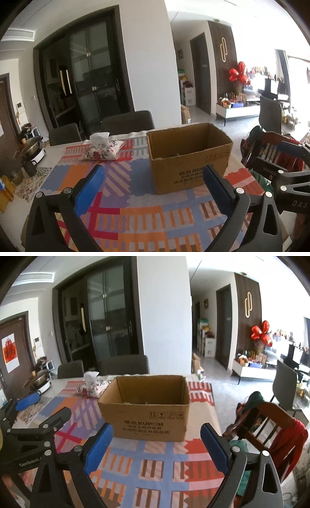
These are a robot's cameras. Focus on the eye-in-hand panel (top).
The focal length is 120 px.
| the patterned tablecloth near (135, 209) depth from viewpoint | 11.7 inches |
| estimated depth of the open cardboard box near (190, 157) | 10.6 inches |
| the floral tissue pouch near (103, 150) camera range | 20.3 inches |
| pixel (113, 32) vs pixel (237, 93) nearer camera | Pixel (113, 32) |
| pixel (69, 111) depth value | 83.5 inches |
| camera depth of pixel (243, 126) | 79.8 inches |
